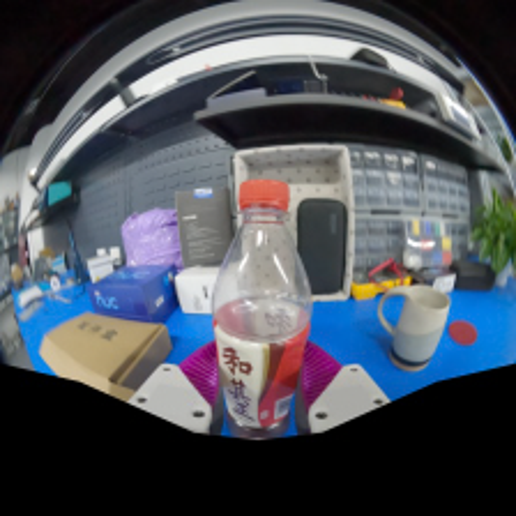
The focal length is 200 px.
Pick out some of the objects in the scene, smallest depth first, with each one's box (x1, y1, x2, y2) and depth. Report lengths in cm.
1. blue box: [88, 265, 177, 322], 35.4 cm
2. black case: [297, 198, 348, 295], 40.3 cm
3. yellow tool: [350, 276, 412, 299], 41.2 cm
4. white box: [175, 267, 219, 313], 42.5 cm
5. white pegboard bin: [230, 145, 355, 302], 44.7 cm
6. dark gray box: [175, 187, 233, 267], 47.7 cm
7. purple plastic bag: [122, 210, 184, 270], 49.6 cm
8. white box: [88, 256, 113, 283], 65.8 cm

